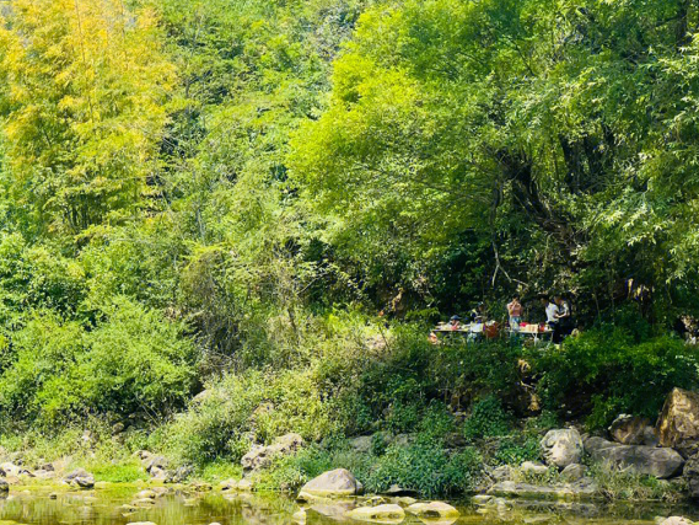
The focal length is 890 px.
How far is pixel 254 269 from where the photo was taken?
2102 cm

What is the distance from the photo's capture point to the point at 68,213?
82.3 feet

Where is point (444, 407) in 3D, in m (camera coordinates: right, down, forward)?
(1.87, 2.93, 18.08)

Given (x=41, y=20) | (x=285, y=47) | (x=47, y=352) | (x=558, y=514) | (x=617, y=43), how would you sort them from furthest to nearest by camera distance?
(x=285, y=47)
(x=41, y=20)
(x=47, y=352)
(x=617, y=43)
(x=558, y=514)

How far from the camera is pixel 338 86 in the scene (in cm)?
2279

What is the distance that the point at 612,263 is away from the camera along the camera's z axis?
1753 cm

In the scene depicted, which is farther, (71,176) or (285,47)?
(285,47)

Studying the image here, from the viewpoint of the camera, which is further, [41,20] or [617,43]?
[41,20]

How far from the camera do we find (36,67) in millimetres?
25332

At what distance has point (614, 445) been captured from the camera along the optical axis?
52.8ft

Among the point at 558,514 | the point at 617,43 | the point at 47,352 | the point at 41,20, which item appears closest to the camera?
the point at 558,514

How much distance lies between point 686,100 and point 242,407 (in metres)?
10.1

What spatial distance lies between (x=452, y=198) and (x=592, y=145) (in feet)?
9.94

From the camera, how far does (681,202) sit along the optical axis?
15294mm

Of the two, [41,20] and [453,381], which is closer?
[453,381]

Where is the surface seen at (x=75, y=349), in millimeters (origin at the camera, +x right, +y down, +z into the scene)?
(-6655, 2111, 20942)

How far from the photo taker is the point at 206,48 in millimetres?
35712

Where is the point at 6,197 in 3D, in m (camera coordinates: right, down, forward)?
(-9.95, -1.91, 25.03)

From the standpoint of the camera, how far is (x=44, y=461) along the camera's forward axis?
62.4 feet

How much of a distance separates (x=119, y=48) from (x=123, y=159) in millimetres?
4315

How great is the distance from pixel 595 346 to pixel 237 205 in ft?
29.6

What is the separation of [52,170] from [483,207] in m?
12.8

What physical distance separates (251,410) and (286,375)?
3.70ft
